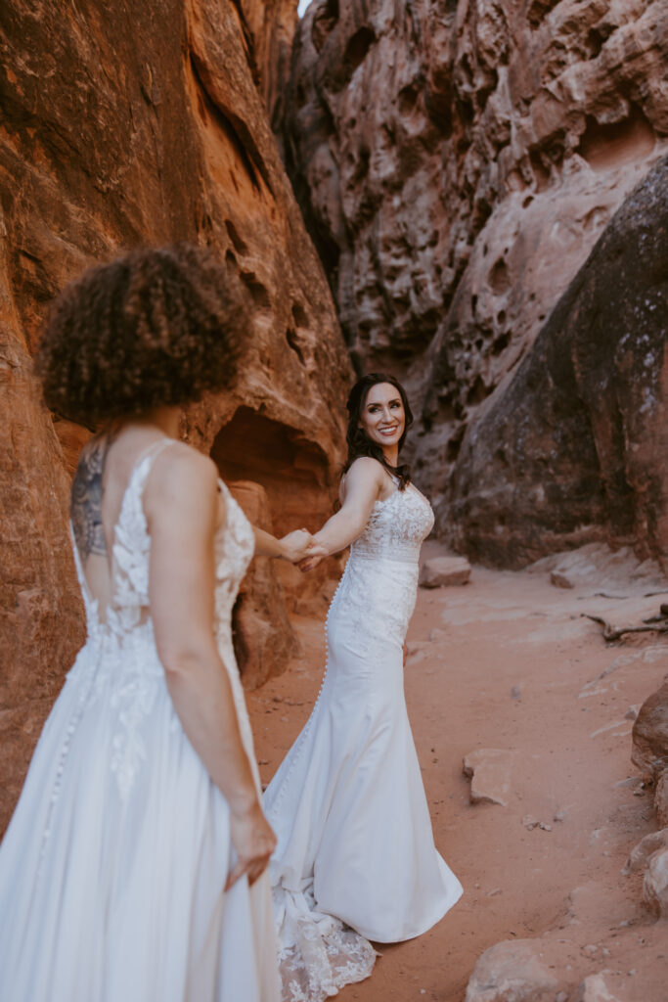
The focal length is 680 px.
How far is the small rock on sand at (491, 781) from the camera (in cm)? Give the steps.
Endpoints: (488, 748), (488, 803)
True size ≈ 29.0 cm
Size in the image = 803 - 748 = 55 px
Depth = focal length * true size / size in the image = 680 * 29.0 / 55 = 358.5 cm
